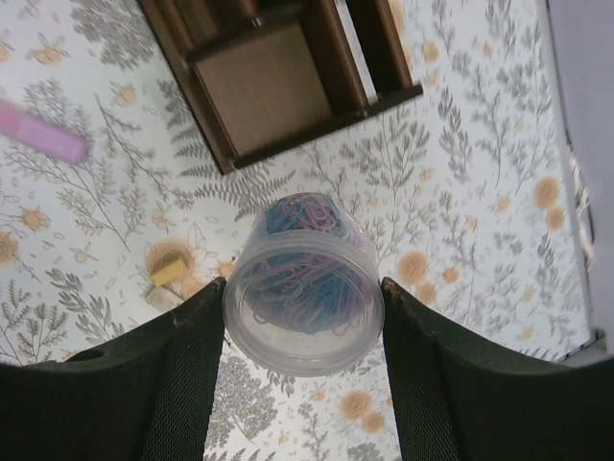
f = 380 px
how far is the spot at (136, 127) from the spot at (295, 161) in real life
Give it in inches. Use a full sentence. -> As the crow flies, the spot at (295, 161) to the spot at (136, 127) is 5.7 in.
Which of the two, the spot at (435, 264) or the spot at (136, 127), is further from the camera? Use a full sentence. -> Between the spot at (435, 264) and the spot at (136, 127), the more distant from the lens is the spot at (435, 264).
Looking at this photo, what's the depth of the spot at (130, 246)? Give it in inches. Use a full sentence. -> From where the picture was taken, the spot at (130, 246) is about 13.7 in away.
What's the distance between the spot at (130, 246) and the spot at (435, 264)? Give it in inches. Use a full sentence. -> The direct distance between the spot at (130, 246) and the spot at (435, 264) works out to 13.0 in.
please estimate depth for the spot at (317, 183)
Give it in inches. Use a full sentence. -> The estimated depth of the spot at (317, 183) from the camera is 15.1 in.
Let me know the depth of the spot at (295, 161). Give it in inches. Use a full sentence. -> The spot at (295, 161) has a depth from the camera of 14.7 in.
Would you say the spot at (531, 177) is behind the spot at (388, 59), depth-wise, from the camera's view? Write 1 for yes and 0 for no. -> 1
How far apart, point to point, are the spot at (531, 177) and the spot at (388, 59)? Give it in inches. Use a full sentence. -> In the real scene, the spot at (531, 177) and the spot at (388, 59) are separated by 12.2 in, point to point.
